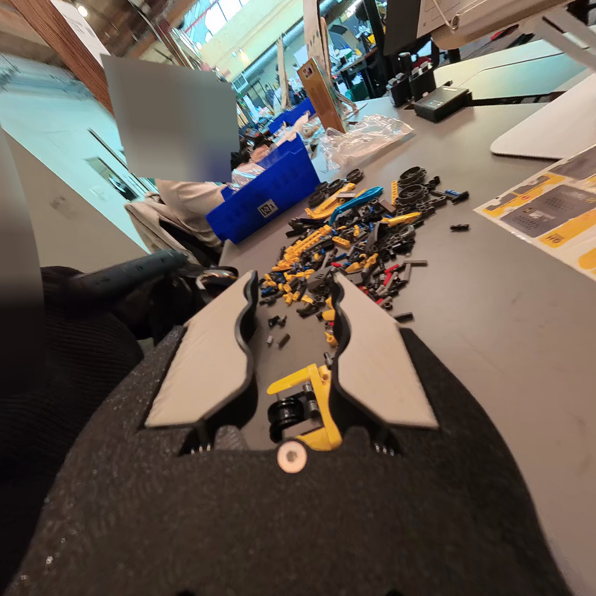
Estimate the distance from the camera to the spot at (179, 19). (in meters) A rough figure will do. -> 4.5
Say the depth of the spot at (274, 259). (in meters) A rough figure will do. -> 0.5
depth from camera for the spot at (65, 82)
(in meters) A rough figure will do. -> 4.1
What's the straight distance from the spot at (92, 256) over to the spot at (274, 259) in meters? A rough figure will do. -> 4.0
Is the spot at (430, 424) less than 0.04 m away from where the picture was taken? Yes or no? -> No.
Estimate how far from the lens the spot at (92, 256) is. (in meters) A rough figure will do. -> 3.4
